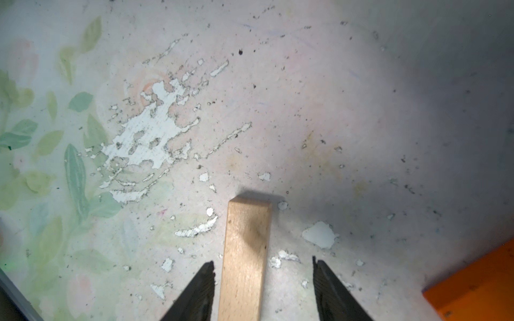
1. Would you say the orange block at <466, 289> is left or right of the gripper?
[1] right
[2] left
[1]
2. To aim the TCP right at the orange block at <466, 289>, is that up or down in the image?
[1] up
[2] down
[2]
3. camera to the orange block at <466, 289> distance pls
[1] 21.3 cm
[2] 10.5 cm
[2]
